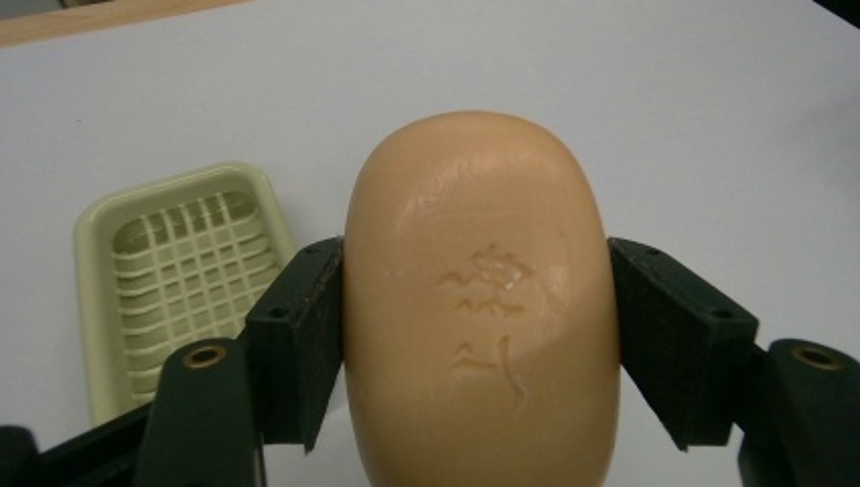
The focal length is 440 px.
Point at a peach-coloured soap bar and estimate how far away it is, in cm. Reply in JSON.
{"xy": [481, 331], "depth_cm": 7.7}
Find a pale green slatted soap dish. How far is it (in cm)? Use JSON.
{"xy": [187, 248], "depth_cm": 20.7}
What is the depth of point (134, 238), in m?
0.209
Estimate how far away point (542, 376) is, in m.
0.076
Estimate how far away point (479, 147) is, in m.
0.085
